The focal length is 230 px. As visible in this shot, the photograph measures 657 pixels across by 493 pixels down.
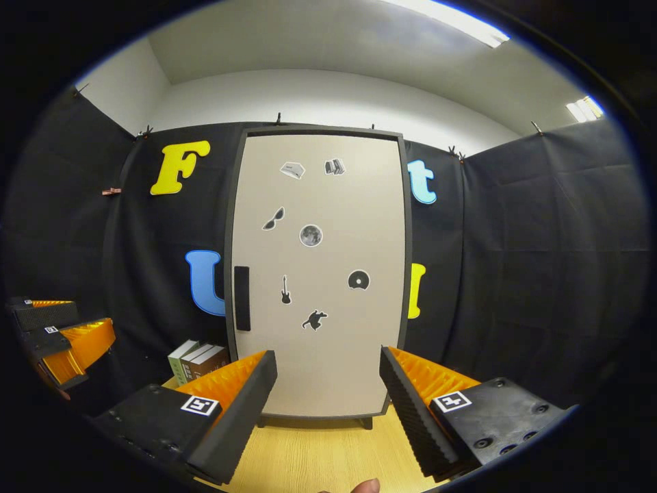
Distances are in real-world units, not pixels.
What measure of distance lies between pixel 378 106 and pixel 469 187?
0.987m

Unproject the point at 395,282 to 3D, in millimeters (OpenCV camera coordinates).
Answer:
(137, 82, 426)

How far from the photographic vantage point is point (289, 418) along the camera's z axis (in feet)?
1.303

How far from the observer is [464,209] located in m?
0.962

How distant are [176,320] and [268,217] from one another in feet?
2.440

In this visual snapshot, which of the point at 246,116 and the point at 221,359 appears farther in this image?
the point at 246,116

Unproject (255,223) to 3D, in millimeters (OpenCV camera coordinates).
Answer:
(-145, -52, 421)

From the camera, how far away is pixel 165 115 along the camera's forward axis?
768 millimetres

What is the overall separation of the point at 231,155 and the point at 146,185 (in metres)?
0.450

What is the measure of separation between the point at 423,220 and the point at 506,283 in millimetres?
530

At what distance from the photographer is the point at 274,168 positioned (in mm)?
425

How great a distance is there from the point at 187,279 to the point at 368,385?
0.774 meters

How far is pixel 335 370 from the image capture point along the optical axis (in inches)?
16.20

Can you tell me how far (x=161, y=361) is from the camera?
676 millimetres

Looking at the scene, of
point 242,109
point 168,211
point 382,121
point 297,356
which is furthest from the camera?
point 382,121

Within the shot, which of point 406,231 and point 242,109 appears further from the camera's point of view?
point 242,109

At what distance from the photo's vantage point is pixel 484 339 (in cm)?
71.2

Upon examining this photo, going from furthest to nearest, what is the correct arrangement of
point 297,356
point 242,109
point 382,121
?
point 382,121 → point 242,109 → point 297,356

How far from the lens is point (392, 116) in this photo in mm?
1333

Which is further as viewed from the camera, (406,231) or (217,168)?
(217,168)

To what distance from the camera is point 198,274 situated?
2.474 ft

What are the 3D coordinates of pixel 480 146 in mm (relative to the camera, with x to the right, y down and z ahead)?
(1205, -906, 1264)

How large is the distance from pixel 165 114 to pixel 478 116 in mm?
2560
